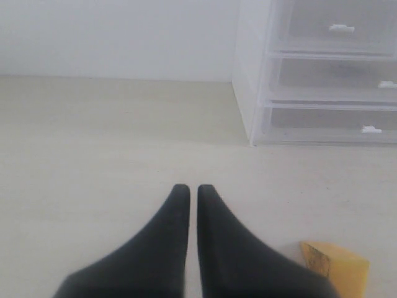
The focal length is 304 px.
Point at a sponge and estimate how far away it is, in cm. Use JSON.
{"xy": [335, 269], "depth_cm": 26.4}
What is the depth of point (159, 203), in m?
0.37
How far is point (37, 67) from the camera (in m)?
0.65
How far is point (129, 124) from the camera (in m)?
0.52
